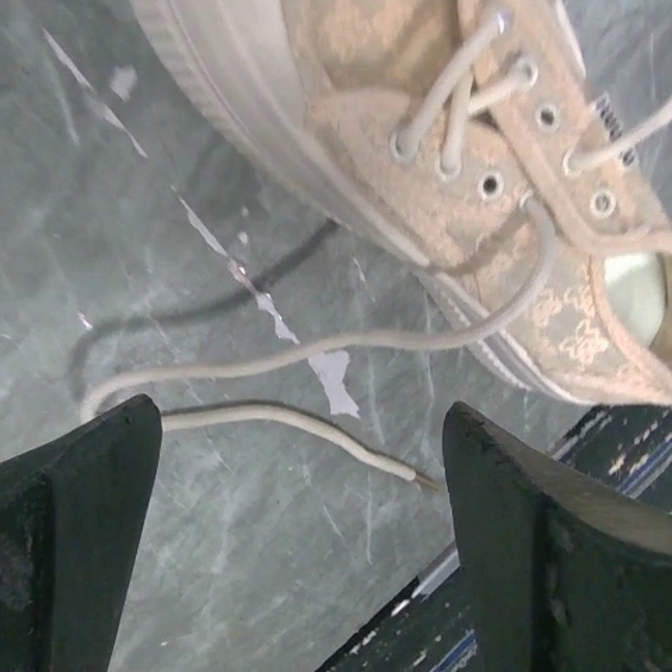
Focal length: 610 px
The horizontal offset in the image from the tool tip to the shoe at pixel (x=517, y=182) is 6 cm right.
The forward offset of the shoe at pixel (x=517, y=182) from the gripper's fingertips along the gripper's axis is 7 cm.
